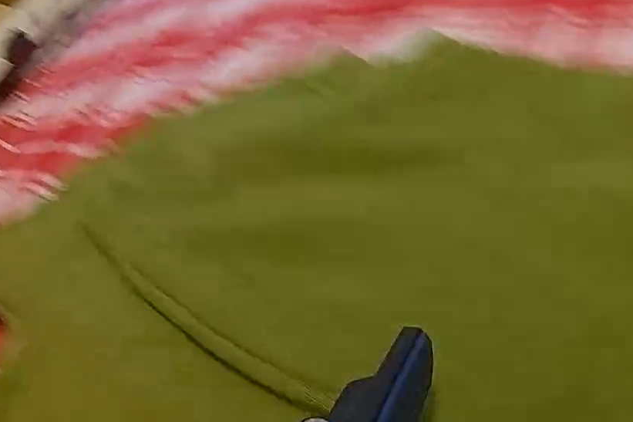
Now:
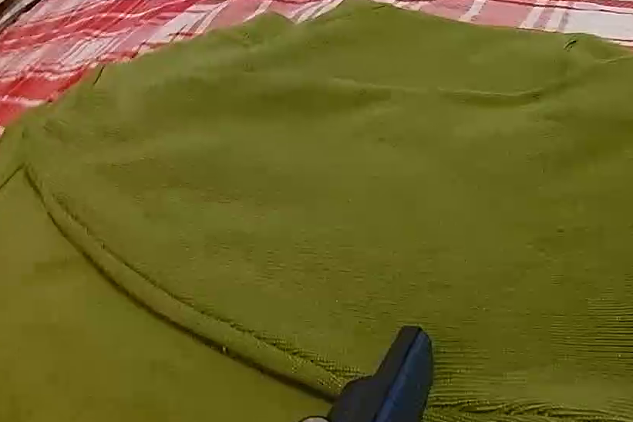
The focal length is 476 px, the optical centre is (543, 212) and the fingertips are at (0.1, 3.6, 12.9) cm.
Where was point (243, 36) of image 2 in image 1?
[315, 82]
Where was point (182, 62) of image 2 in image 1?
[255, 113]
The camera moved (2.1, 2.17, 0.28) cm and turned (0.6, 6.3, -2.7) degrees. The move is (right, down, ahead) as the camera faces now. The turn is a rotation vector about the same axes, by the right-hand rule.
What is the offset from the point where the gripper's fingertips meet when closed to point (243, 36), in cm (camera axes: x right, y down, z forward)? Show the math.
Match in image 1: (315, 82)
Lens distortion: too large to triangulate
Depth by eye ≈ 23.2 cm
Right of the camera ≈ -18.3 cm
Down from the camera ≈ -10.7 cm
From the fingertips = (right, down, depth) - fingertips = (-18.3, -10.7, 23.2) - (0.1, 3.6, 12.9) = (-18.4, -14.3, 10.3) cm
Between the fingers? no
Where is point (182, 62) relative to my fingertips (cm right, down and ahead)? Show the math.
Match in image 1: (255, 113)
Lens distortion: too large to triangulate
Depth by eye ≈ 21.4 cm
Right of the camera ≈ -21.8 cm
Down from the camera ≈ -9.0 cm
From the fingertips = (right, down, depth) - fingertips = (-21.8, -9.0, 21.4) - (0.1, 3.6, 12.9) = (-21.9, -12.6, 8.5) cm
Between the fingers? no
